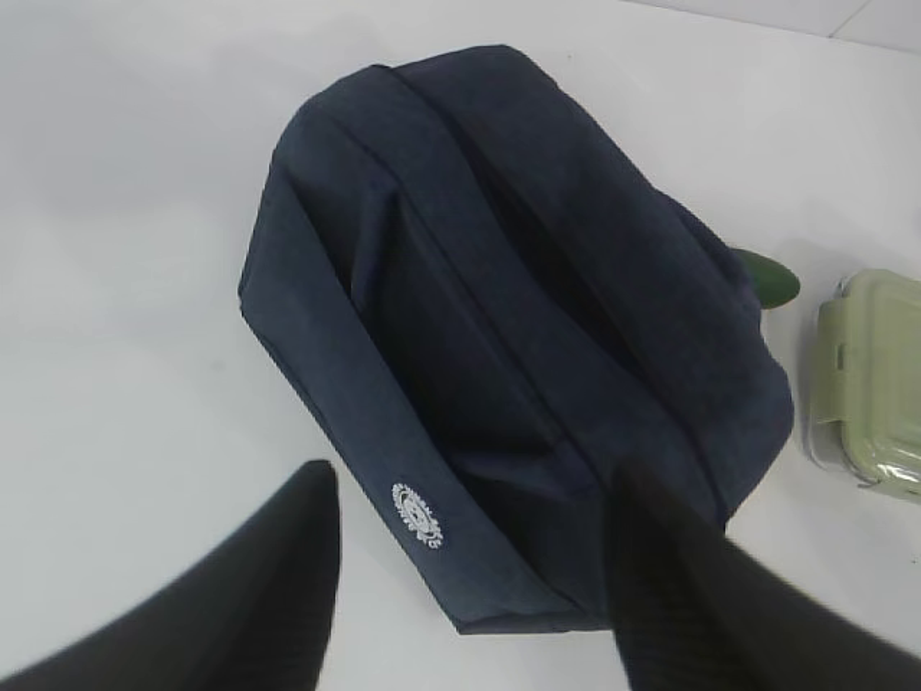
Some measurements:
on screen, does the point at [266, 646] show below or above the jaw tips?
below

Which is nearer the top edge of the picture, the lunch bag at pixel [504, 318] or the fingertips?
the lunch bag at pixel [504, 318]

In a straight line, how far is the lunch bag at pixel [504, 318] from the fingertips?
approx. 10.5 cm

